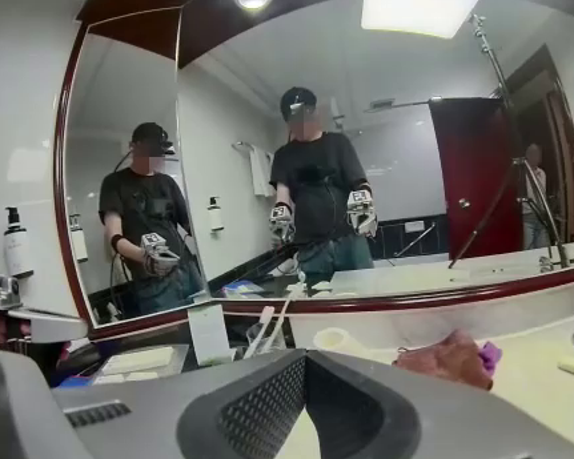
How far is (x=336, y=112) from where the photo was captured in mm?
1788

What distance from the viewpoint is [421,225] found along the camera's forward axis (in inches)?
84.66

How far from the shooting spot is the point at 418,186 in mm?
2048

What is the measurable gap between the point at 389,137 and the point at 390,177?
1.559ft

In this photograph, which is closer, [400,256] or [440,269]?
[440,269]

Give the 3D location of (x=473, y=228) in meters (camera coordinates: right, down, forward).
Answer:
(1.452, -0.039, 1.194)

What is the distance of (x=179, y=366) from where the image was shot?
15.16 inches

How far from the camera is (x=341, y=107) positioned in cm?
185.4

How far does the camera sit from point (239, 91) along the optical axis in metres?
1.36

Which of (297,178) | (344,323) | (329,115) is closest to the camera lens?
(344,323)

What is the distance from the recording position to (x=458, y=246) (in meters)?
1.26

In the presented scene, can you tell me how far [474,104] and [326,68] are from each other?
125.3 centimetres

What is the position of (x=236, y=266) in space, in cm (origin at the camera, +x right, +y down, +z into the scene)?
(-29.1, 21.0, 112.3)

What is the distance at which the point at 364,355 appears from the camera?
318mm

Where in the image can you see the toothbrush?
[267, 314]

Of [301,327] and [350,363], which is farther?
[301,327]

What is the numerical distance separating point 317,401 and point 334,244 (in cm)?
99.4

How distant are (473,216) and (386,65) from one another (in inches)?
54.14
